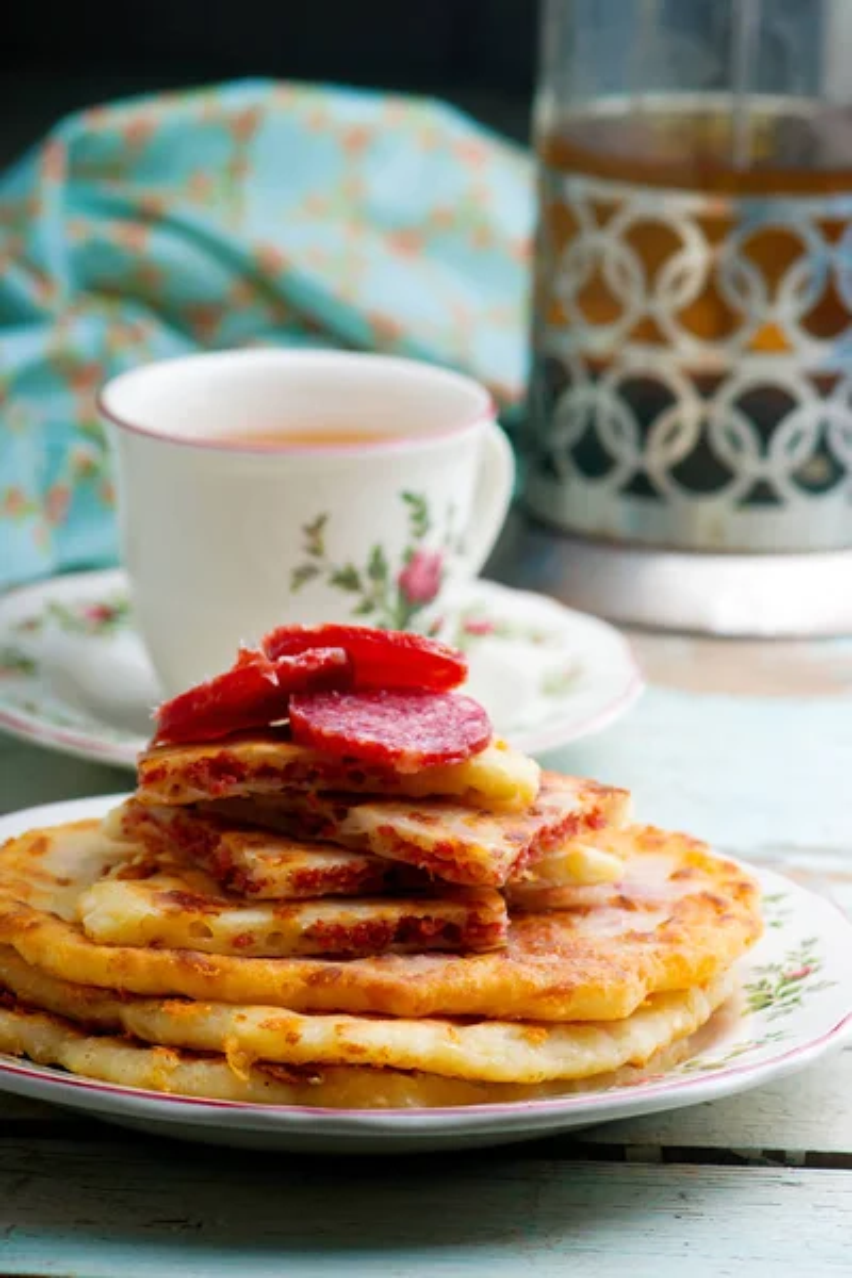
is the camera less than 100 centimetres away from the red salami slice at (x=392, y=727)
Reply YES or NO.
YES
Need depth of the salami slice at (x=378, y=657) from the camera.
Estimated at 68.3 centimetres.
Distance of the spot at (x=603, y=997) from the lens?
Around 63.9 centimetres.
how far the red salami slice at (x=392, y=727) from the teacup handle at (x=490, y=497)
Roughly 27.9 centimetres.
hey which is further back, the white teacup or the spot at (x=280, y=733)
The white teacup, it's more distant.
